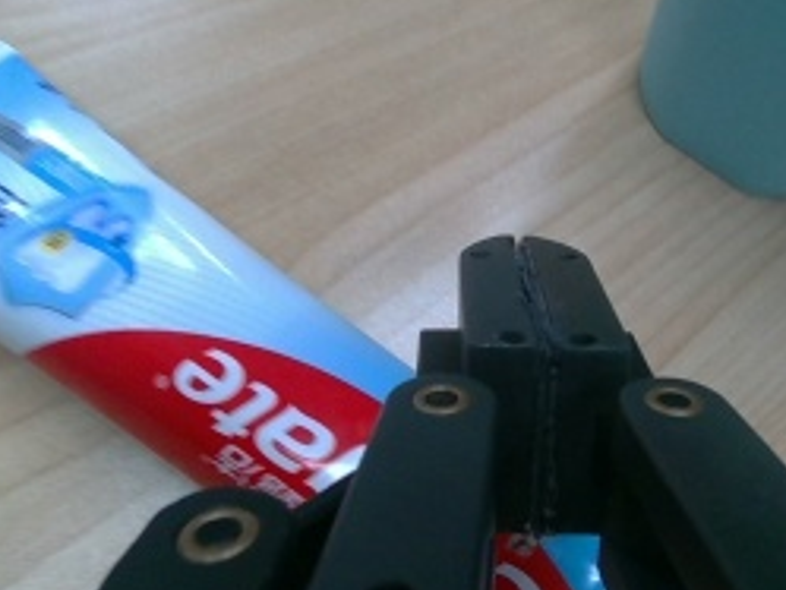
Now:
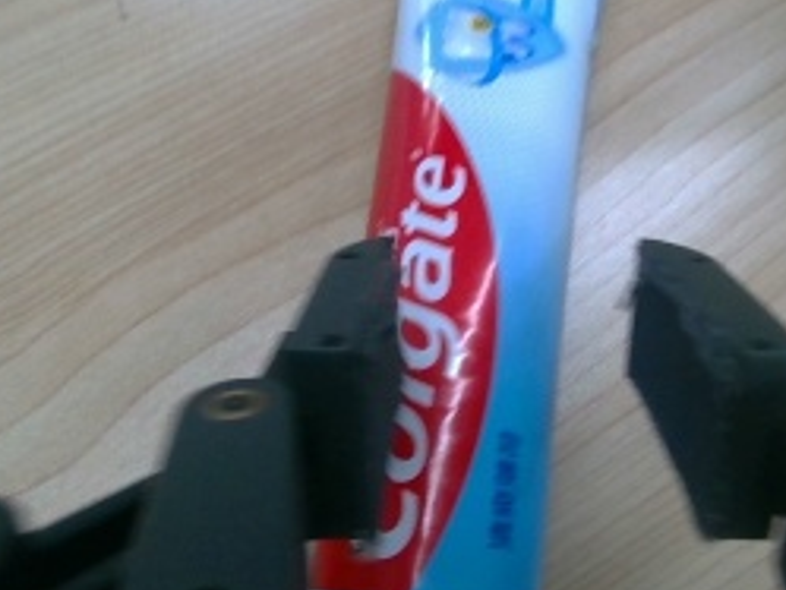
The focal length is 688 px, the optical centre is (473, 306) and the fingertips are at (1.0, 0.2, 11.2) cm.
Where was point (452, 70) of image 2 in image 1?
[94, 293]
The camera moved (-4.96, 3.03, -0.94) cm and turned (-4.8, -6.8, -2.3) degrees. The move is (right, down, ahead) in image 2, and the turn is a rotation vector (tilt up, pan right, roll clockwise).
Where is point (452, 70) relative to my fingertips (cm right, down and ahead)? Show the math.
In image 1: (94, 293)
Lens distortion: small
Corrected for the turn = (94, 293) rotated by (4.8, 6.8, 2.3) degrees = (194, 224)
Parallax in x = 194 − 452 = -258 px
Pixels from centre = 194 − 473 = -279 px
Depth = (focal length × move right − pixels from centre × move ahead) ÷ parallax = (688 × (-4.96) − (-279) × (-0.94)) ÷ (-258) = (-3412.48 − 262.26) ÷ (-258) = -3674.74 ÷ (-258) = 14.2 cm
Right of the camera = (x − centre x) × depth ÷ focal length = (452 − 473) × 14.2 ÷ 688 = -0.4 cm
Down from the camera = (y − centre y) × depth ÷ focal length = (70 − 306) × 14.2 ÷ 688 = -4.9 cm
From the fingertips = (right, down, depth) − fingertips = (-0.4, -4.9, 14.2) − (1.0, 0.2, 11.2) = (-1.4, -5.1, 3.0) cm
Would the fingertips close on that exact spot? no
